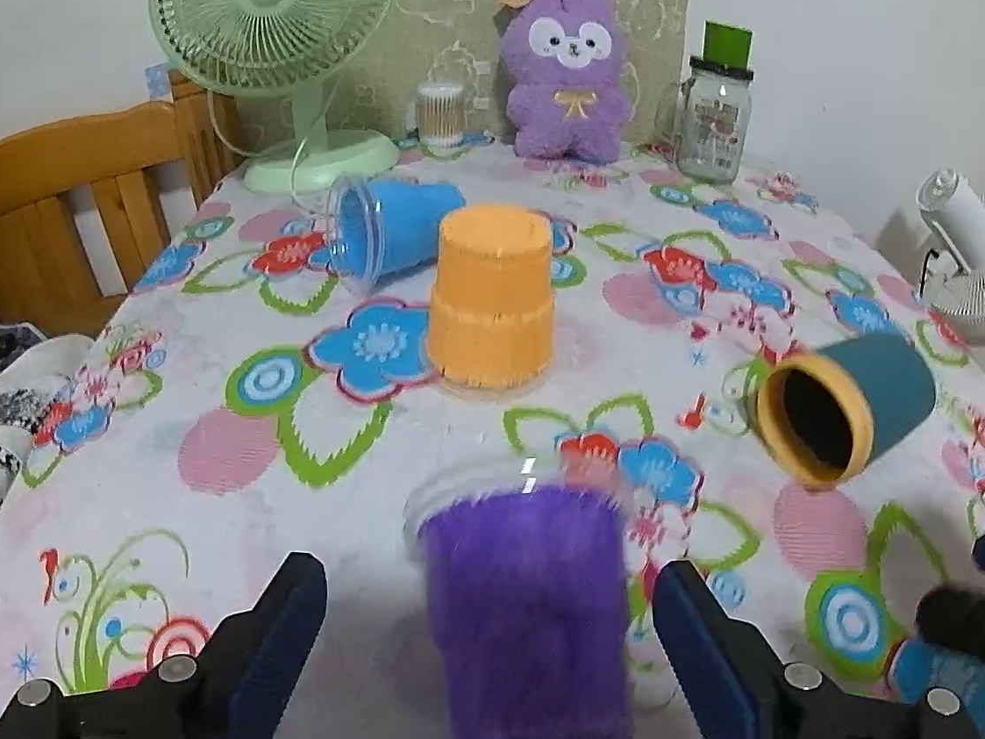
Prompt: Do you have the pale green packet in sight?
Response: no

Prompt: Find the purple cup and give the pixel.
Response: (528, 618)

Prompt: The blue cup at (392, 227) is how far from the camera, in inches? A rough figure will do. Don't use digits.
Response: twelve inches

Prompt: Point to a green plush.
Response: no green plush visible

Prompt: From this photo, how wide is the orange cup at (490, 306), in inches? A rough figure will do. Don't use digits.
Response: two inches

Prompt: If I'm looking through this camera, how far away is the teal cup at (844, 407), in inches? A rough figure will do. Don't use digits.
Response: eight inches

